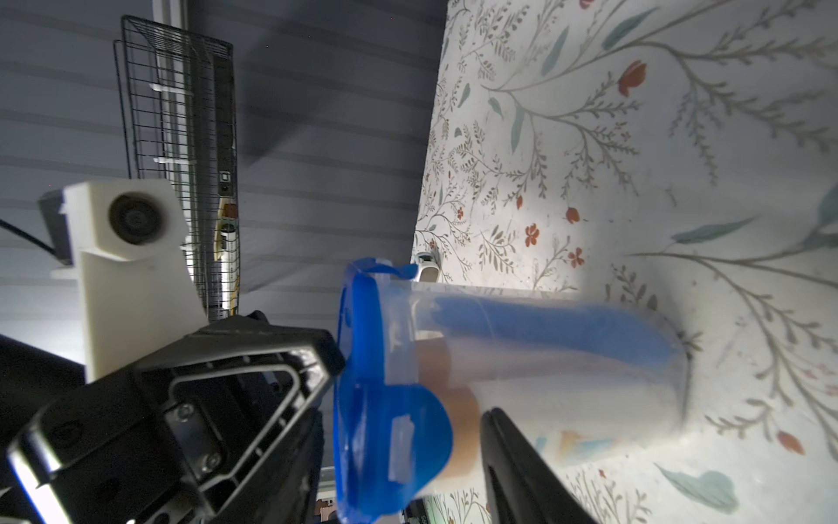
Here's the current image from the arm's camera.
Distance between end-effector fingertips and the blue lid at (394, 435)?
Answer:
0.8 inches.
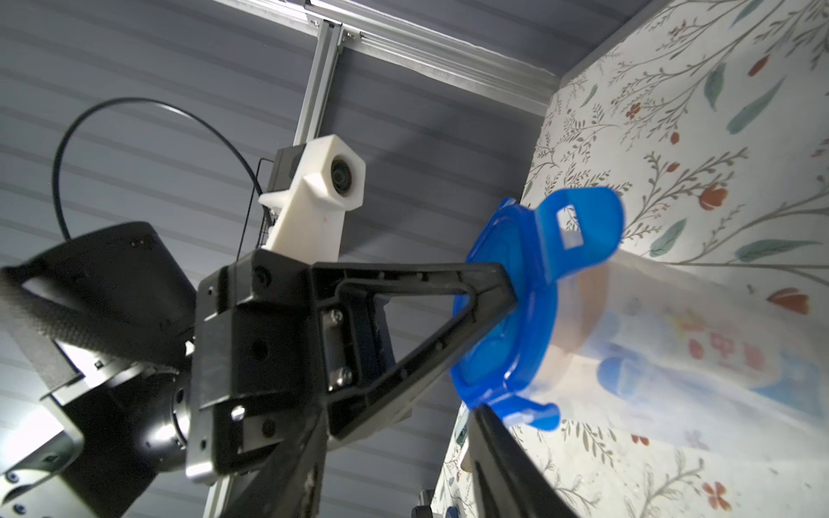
Distance between end-effector fingertips and the blue lid at (490, 376)?
Answer:
1.4 inches.
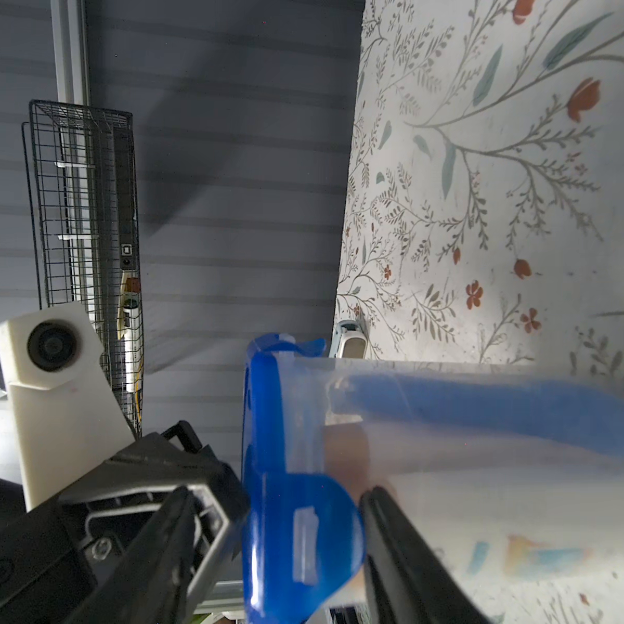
Distance between end-effector fingertips and the blue lid at (302, 542)?
Answer:
0.5 inches.
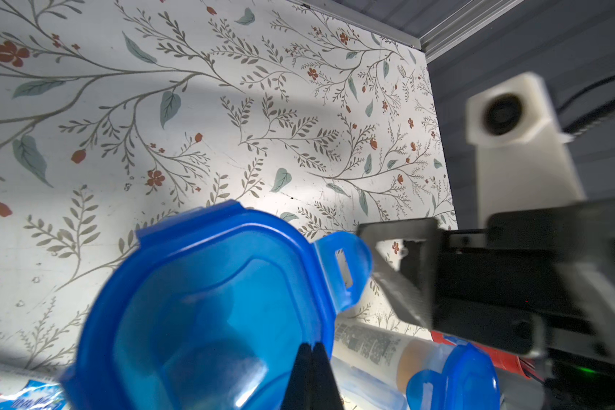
Distance between end-effector fingertips and the lid at (452, 398)?
Answer:
4.9 inches.
